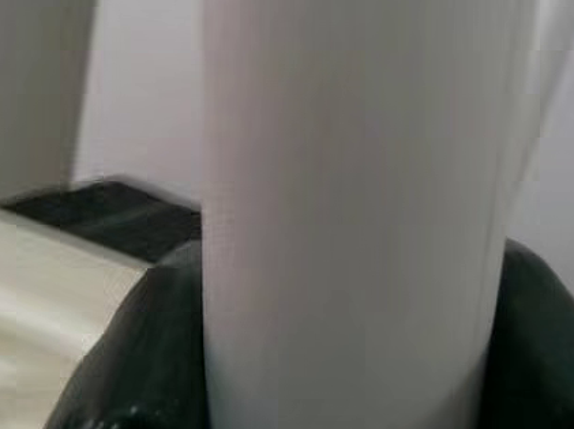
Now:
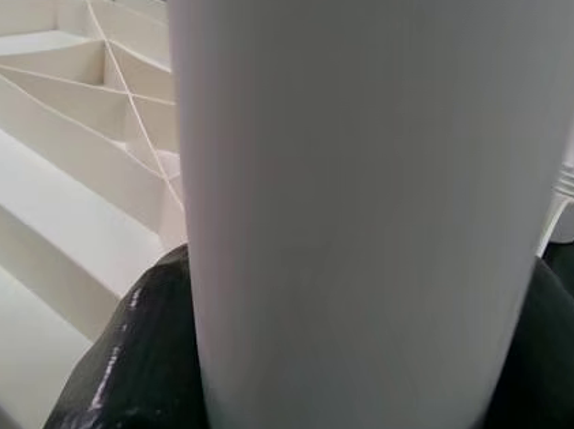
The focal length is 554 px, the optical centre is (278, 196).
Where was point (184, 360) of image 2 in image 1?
on the gripper
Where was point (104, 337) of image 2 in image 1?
on the gripper
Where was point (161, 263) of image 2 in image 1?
on the gripper
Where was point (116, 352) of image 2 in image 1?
on the gripper
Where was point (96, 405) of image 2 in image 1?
on the gripper
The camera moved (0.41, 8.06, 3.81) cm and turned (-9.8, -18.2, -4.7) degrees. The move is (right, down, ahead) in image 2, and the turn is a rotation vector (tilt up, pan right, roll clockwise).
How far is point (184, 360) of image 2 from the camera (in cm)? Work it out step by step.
Same point in image 1: it moves with the camera, so can't triangulate
Depth ~ 6.0 cm
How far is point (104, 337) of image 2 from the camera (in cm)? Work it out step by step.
Same point in image 1: it moves with the camera, so can't triangulate
Depth ~ 6.5 cm
